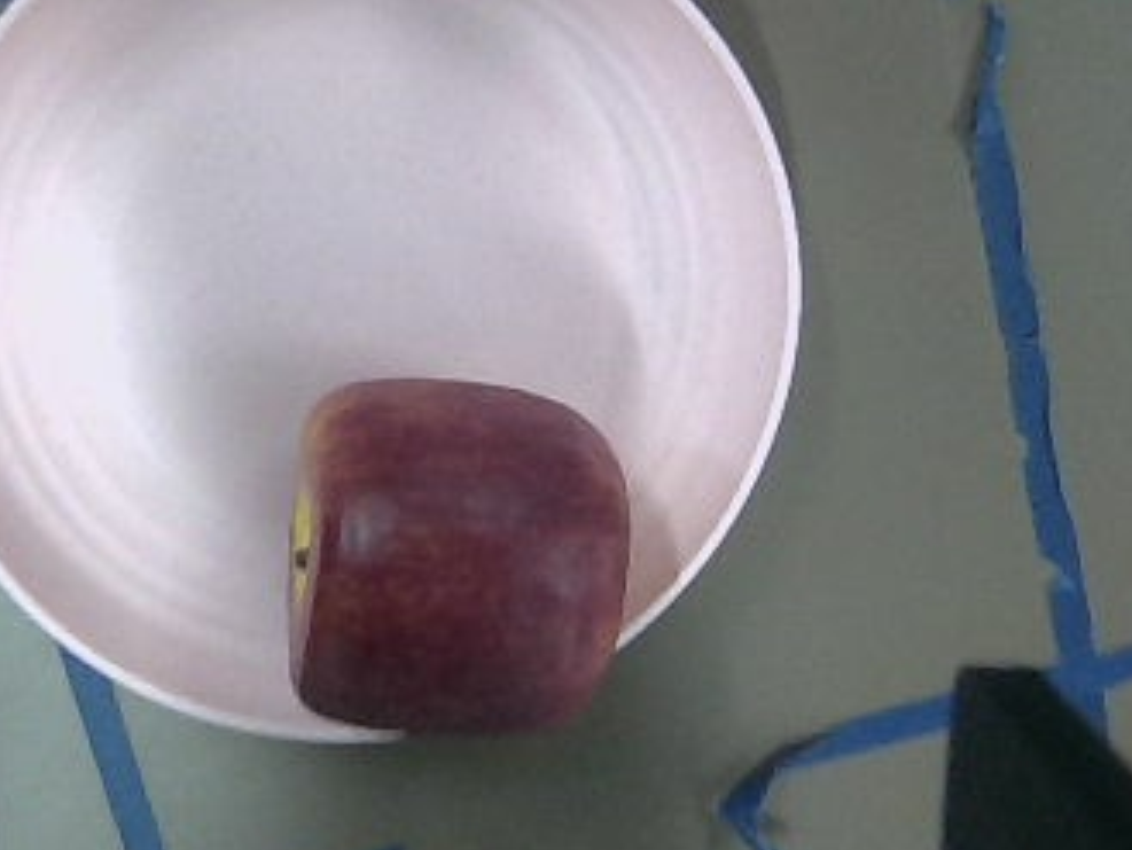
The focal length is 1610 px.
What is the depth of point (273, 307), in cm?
37.4
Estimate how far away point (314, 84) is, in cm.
36.3
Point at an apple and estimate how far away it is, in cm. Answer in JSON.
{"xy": [459, 566], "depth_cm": 31.0}
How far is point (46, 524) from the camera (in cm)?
37.5
